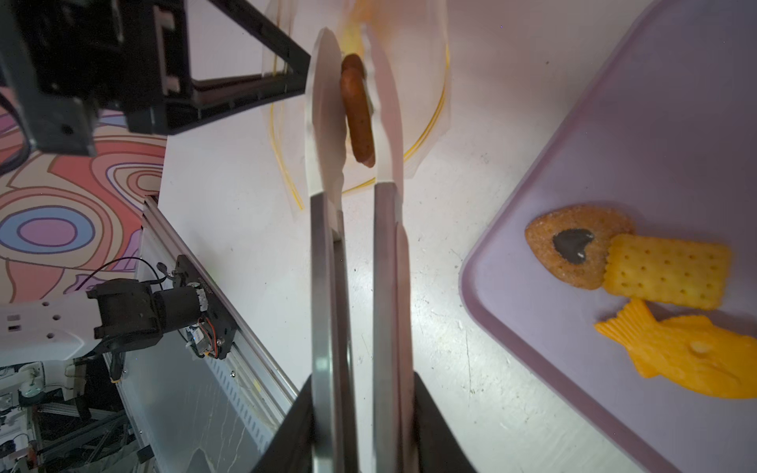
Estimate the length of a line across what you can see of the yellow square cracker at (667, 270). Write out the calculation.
True size ≈ 3.4 cm
Opposite edges: (662, 302), (672, 239)
Size in pixels = √((672 - 662)² + (302 - 239)²) = 64 px
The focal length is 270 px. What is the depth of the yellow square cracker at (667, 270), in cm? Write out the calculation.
Distance from the camera = focal length × true size / size in pixels = 270 × 3.4 / 64 = 14.3 cm
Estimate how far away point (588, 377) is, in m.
0.179
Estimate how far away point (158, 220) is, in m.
0.562
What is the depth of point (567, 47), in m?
0.180
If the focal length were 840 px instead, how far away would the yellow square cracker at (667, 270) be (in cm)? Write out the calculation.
Distance from the camera = focal length × true size / size in pixels = 840 × 3.4 / 64 = 44.6 cm
